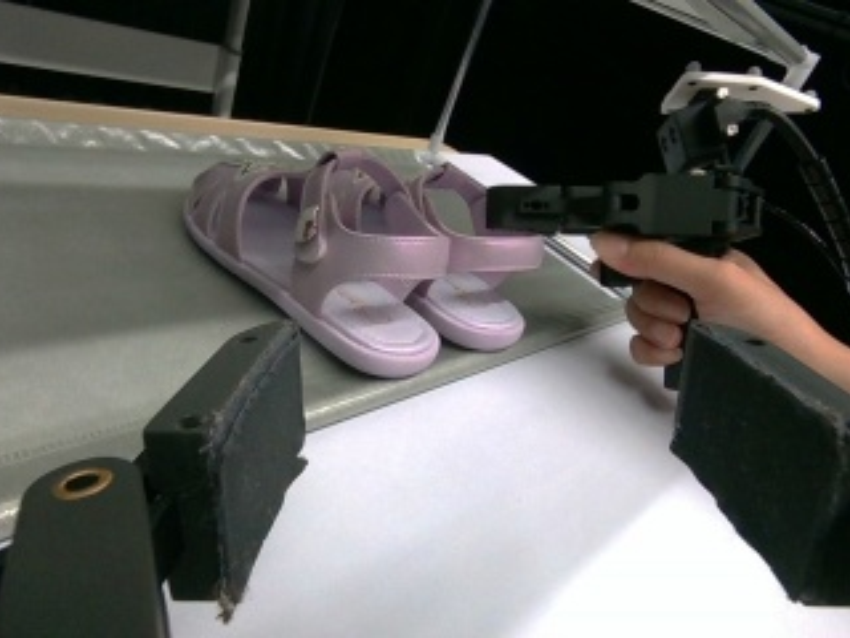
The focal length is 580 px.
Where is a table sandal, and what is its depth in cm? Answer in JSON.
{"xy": [333, 267], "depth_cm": 23.8}
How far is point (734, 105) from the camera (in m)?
0.28
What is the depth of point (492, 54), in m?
1.55
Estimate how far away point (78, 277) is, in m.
0.24
